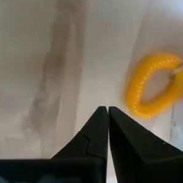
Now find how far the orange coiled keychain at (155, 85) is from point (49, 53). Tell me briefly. approx 86 mm
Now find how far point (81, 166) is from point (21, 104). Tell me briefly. approx 95 mm
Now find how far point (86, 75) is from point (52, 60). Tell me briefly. approx 25 mm
